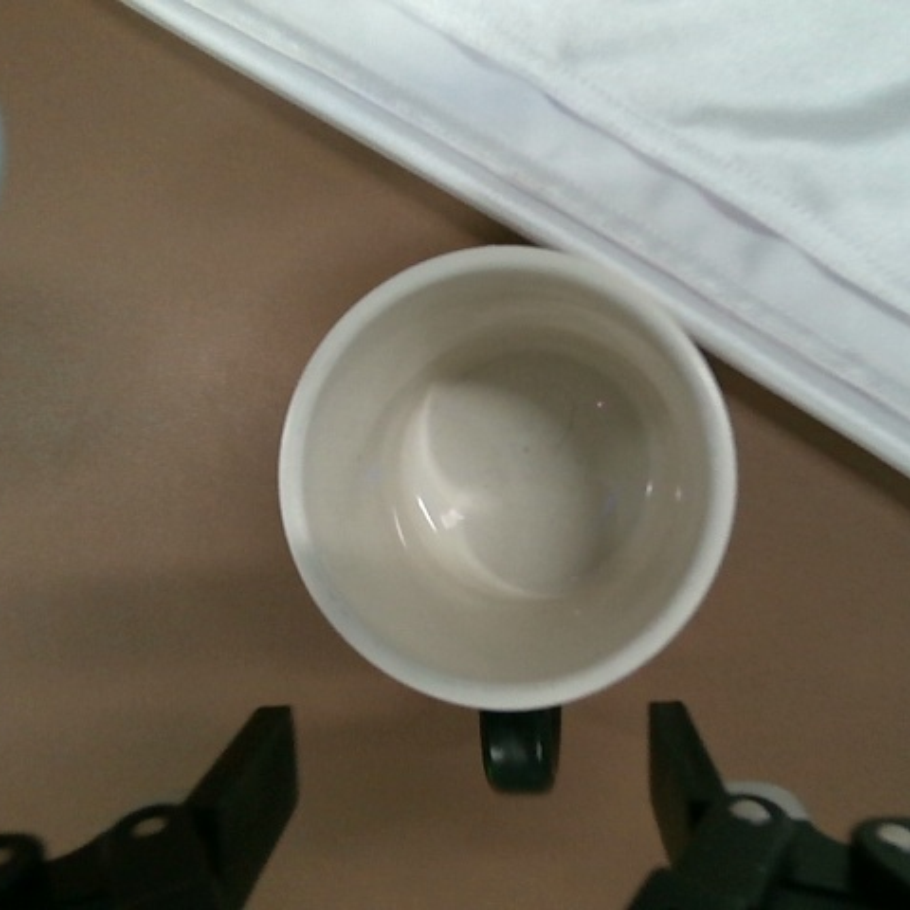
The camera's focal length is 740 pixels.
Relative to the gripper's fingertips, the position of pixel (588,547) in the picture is higher.
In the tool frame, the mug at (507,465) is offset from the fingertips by 0.7 centimeters to the right, 5.1 centimeters up and 6.0 centimeters forward.
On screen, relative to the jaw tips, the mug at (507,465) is higher.
